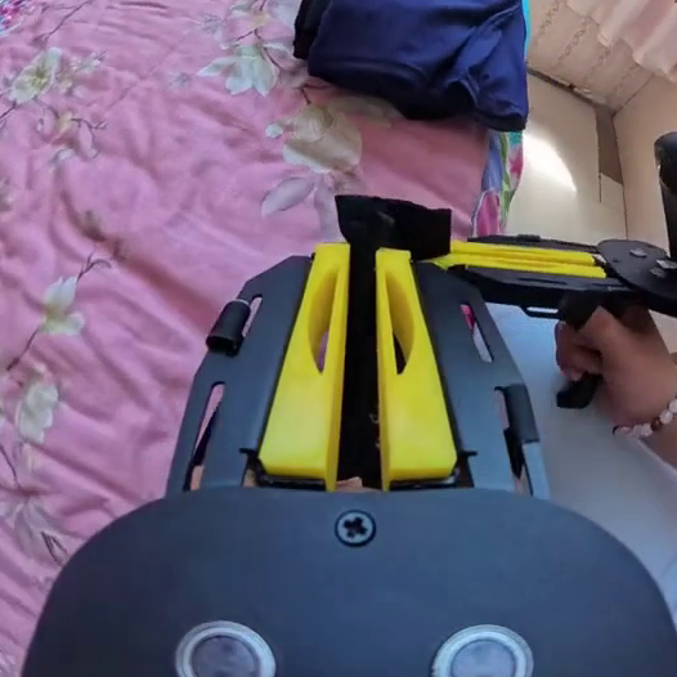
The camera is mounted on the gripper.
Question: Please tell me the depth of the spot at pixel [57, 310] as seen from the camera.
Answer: Its depth is about 0.302 metres.

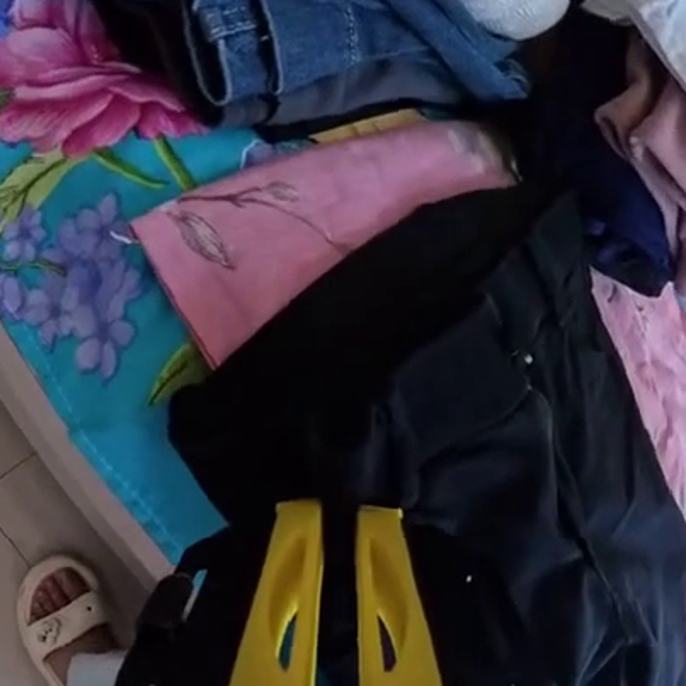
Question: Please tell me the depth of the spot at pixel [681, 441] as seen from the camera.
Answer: Its depth is about 0.618 metres.

